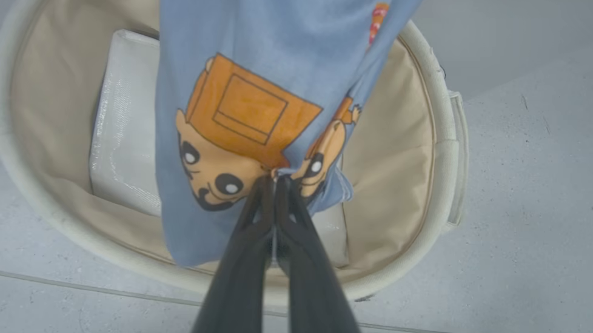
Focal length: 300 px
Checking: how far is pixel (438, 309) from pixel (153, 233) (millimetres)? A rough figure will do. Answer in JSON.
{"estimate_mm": 451}

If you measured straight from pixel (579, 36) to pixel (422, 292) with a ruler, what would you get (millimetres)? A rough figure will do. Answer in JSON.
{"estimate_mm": 379}

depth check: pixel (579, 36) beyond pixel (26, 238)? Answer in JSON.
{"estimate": false}

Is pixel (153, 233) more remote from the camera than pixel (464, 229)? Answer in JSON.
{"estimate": false}

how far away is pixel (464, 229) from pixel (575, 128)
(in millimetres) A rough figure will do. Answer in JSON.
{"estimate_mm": 418}

